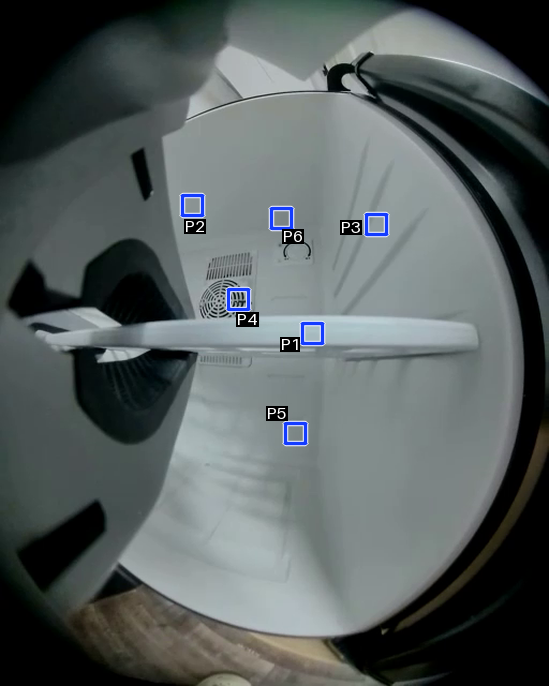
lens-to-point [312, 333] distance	1.9 inches.
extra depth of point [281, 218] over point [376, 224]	6.0 inches.
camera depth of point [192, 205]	7.8 inches.
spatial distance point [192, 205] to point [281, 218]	5.9 inches.
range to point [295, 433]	7.5 inches.
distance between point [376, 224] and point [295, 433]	8.6 inches.
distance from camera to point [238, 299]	8.6 inches.
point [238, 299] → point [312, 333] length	7.5 inches.
